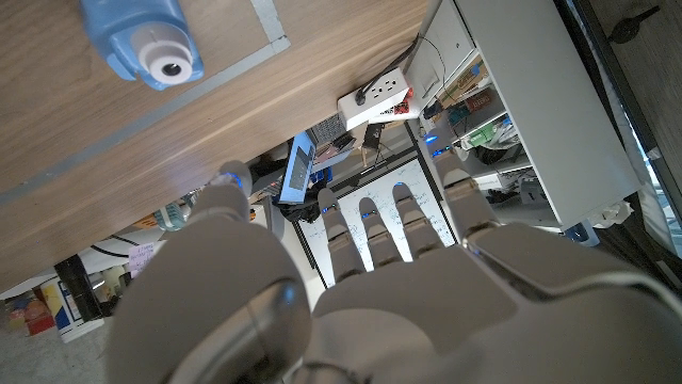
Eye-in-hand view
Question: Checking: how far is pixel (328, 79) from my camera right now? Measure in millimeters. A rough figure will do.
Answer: I'd estimate 390 mm.

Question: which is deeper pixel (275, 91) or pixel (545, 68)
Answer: pixel (545, 68)

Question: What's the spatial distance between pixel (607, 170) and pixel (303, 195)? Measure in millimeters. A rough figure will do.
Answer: approx 1552 mm

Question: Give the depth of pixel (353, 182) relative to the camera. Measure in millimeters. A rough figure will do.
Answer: That's 2012 mm.

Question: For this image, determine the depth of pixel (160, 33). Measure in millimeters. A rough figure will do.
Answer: 162 mm, roughly.

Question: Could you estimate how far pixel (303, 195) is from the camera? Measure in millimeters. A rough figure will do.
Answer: 824 mm.

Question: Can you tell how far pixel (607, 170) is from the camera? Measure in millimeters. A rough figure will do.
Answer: 1210 mm from the camera.

